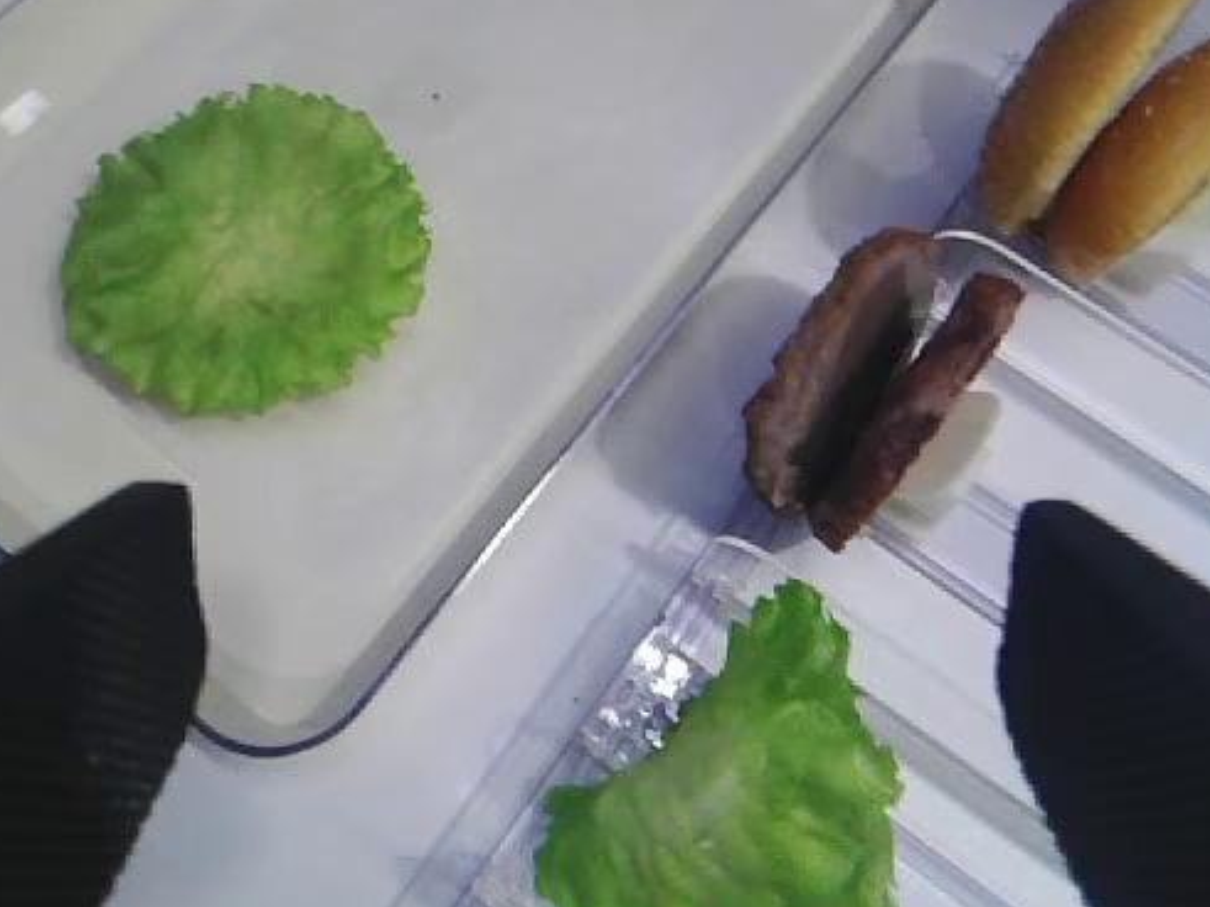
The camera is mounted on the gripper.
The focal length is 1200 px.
What would you say the width of the lettuce at pixel [250, 245] is in inches? Return JSON.
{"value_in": 4.5}
How much distance separates the camera from the lettuce at pixel [250, 245] in inches? Return JSON.
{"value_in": 15.3}
